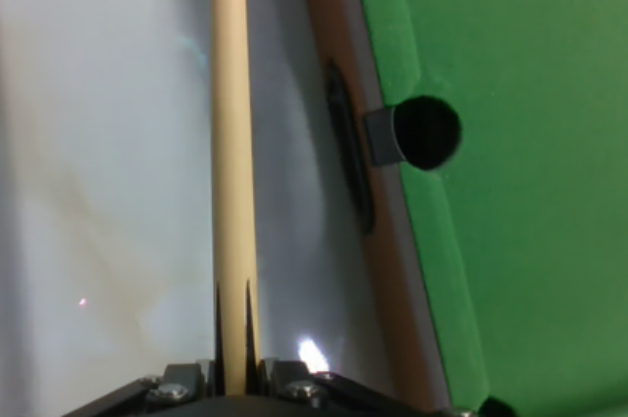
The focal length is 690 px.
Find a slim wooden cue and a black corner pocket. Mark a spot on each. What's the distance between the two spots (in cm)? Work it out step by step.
Slim wooden cue: pixel (232, 155), depth ≈ 16.5 cm
Black corner pocket: pixel (424, 114), depth ≈ 32.2 cm
Offset in the image plane ≈ 9.0 cm
Depth offset = 32.2 − 16.5 = 15.7 cm
Total distance = √(offset in the image plane² + depth offset²) = √(9.0² + 15.7²) = 18.1 cm
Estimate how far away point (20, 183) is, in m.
0.358
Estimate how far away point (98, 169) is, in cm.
36.0
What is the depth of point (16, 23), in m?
0.352
